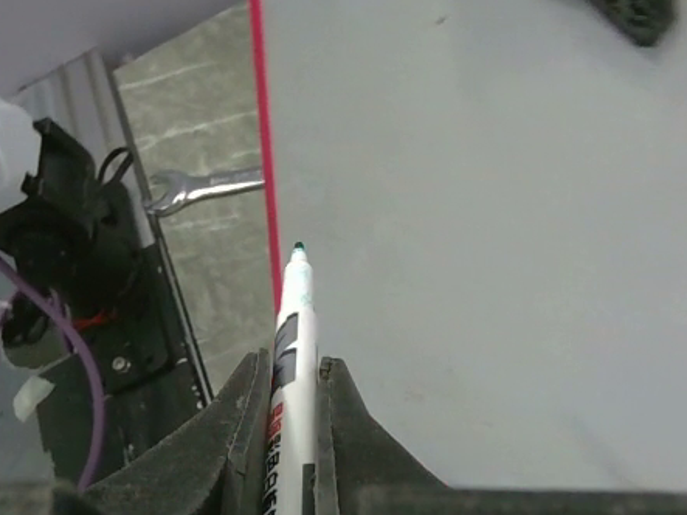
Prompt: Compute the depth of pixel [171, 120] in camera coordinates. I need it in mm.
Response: 625 mm, roughly.

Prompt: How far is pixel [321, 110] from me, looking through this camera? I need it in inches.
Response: Roughly 11.9 in from the viewpoint.

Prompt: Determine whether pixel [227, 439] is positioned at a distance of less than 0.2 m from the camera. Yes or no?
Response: yes

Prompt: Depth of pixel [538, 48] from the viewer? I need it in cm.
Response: That's 25.1 cm.

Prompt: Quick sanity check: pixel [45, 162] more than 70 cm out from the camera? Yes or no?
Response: no

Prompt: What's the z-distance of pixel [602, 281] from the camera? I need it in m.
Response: About 0.276 m.

